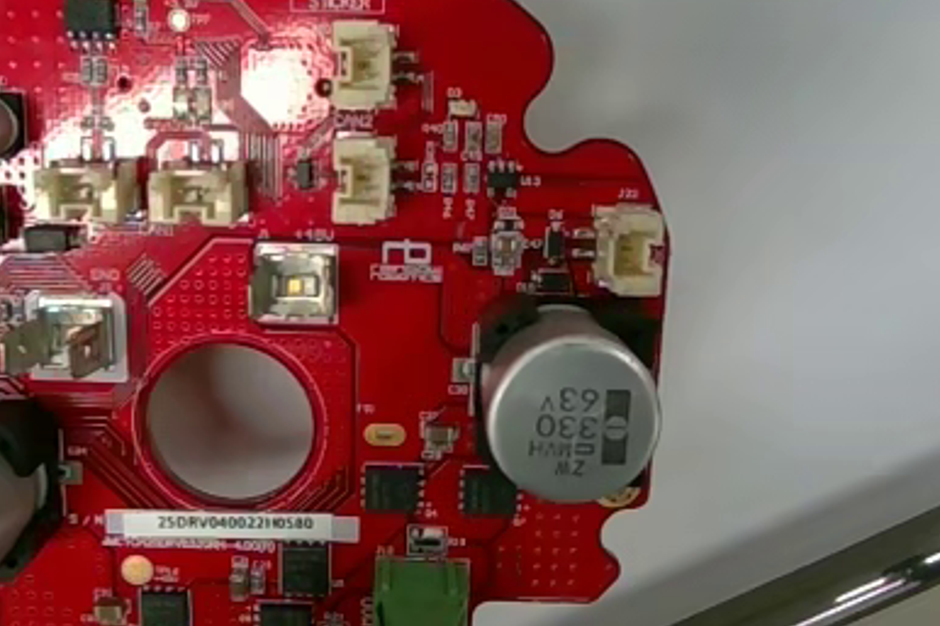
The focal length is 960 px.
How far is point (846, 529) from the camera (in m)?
0.147
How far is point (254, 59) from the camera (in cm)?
9.2
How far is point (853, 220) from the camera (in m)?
0.129
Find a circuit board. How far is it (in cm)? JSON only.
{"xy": [115, 164], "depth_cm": 9.3}
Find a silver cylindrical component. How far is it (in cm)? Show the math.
Position in the image: (563, 403)
Opposite edges: (501, 345), (634, 478)
Apparent span = sqrt((634 - 501)^2 + (478 - 345)^2) = 188 px
True span ≈ 1.9 cm
Depth = focal length * true span / apparent span = 960 * 1.9 / 188 = 9.7 cm
